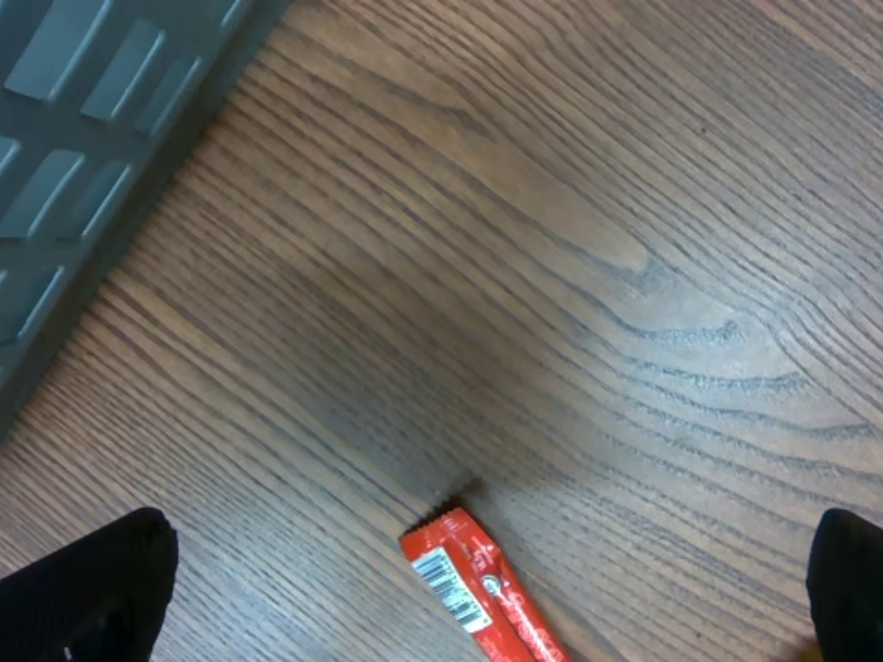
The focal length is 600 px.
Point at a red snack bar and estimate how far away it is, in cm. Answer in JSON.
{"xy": [479, 593], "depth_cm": 21.5}
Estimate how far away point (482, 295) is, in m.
0.216
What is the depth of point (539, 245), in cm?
21.4
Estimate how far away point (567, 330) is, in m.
0.216
